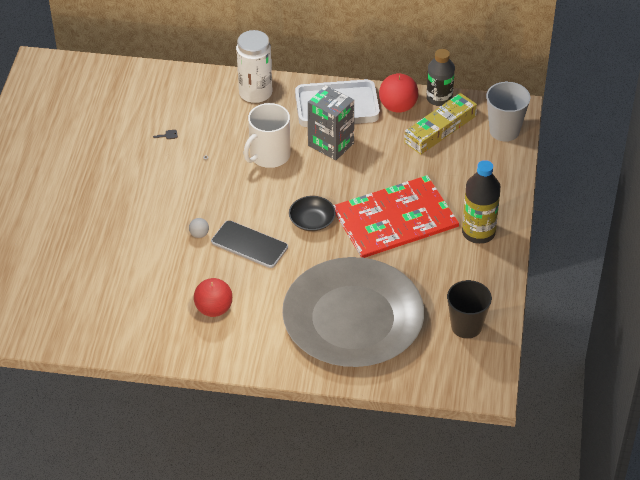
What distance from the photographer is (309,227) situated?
10.714ft

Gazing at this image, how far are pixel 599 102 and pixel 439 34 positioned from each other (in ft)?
3.856

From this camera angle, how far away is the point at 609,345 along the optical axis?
3464 millimetres

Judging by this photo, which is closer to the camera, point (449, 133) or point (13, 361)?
point (13, 361)

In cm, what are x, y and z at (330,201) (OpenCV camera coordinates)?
(2.1, -7.8, 331.8)

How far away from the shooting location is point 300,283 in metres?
3.147

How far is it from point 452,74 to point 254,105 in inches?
16.76

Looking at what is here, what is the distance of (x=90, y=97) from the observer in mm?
3525

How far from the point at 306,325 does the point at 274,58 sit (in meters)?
1.000

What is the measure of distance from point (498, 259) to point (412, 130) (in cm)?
36.1

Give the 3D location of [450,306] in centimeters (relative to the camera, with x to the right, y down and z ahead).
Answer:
(24.0, 12.2, 302.6)

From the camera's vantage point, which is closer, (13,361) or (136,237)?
(13,361)

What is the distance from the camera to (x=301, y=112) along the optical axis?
3.487 metres

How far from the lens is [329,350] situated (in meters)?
3.052

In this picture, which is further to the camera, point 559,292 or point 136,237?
point 559,292

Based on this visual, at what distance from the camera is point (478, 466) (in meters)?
3.960

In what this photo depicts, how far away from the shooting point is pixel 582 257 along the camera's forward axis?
440.5 cm
